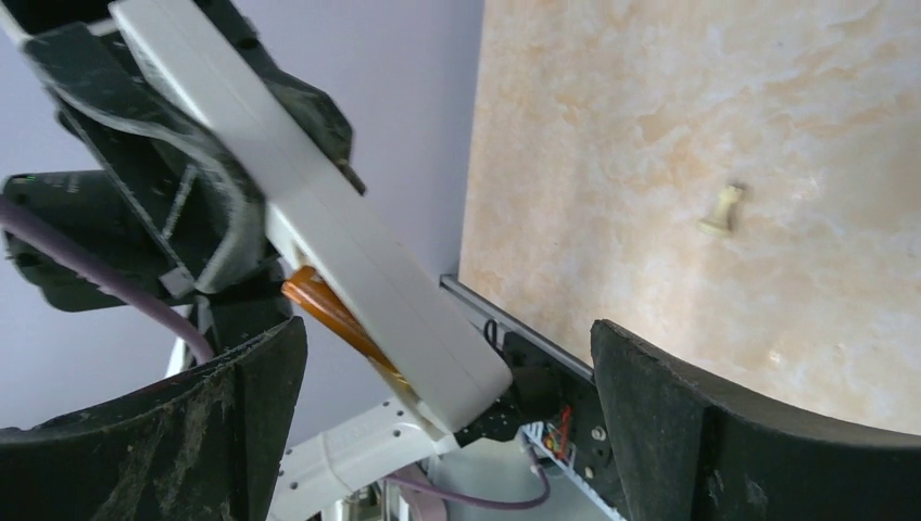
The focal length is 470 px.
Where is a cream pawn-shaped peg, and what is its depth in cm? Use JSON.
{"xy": [715, 225], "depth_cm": 35.0}
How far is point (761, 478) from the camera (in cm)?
6.7
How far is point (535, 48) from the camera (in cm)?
54.8
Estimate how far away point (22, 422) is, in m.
0.596
